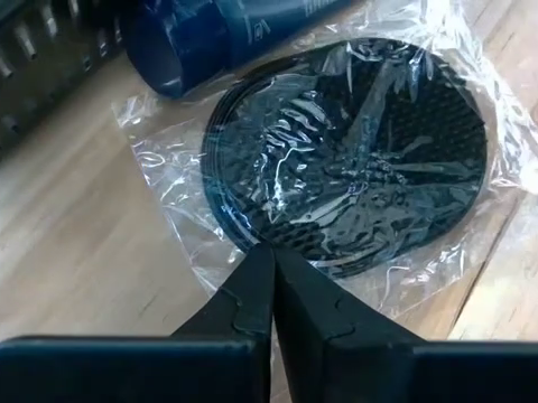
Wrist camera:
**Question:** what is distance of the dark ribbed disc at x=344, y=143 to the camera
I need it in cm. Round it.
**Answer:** 11 cm

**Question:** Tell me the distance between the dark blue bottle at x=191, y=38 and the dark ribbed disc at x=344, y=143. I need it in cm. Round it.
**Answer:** 5 cm

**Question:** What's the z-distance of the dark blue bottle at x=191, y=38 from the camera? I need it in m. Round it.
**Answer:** 0.10 m

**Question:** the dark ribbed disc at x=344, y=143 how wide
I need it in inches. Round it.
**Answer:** 3 in

